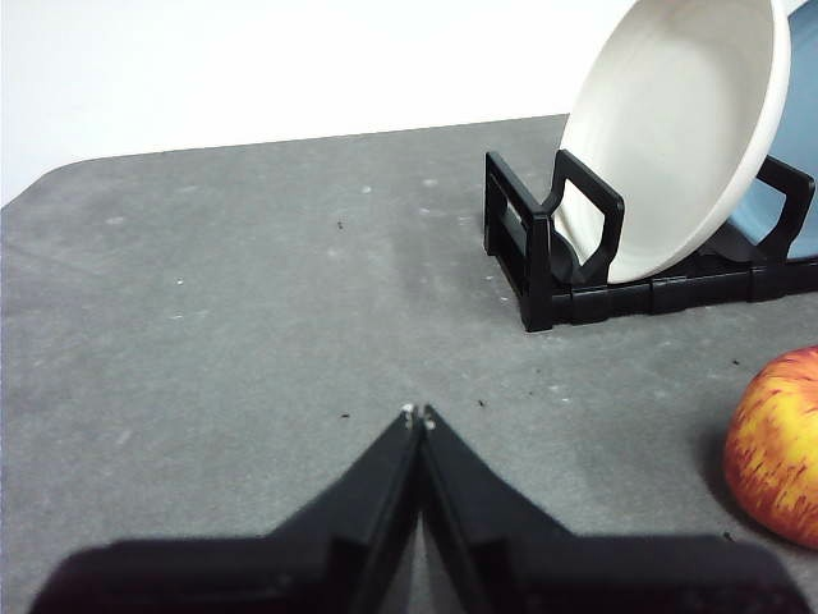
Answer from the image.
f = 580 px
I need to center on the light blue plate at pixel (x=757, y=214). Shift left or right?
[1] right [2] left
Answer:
[1]
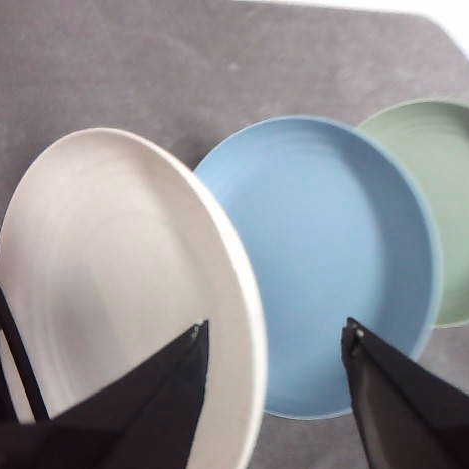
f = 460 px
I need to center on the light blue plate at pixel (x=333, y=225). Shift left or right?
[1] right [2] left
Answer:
[1]
